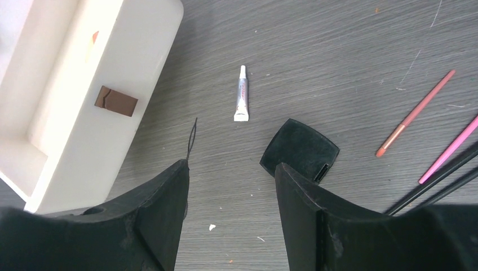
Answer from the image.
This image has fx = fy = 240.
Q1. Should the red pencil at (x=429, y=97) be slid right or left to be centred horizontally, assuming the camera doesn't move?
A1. left

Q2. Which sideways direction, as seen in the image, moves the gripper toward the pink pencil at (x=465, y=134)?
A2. right

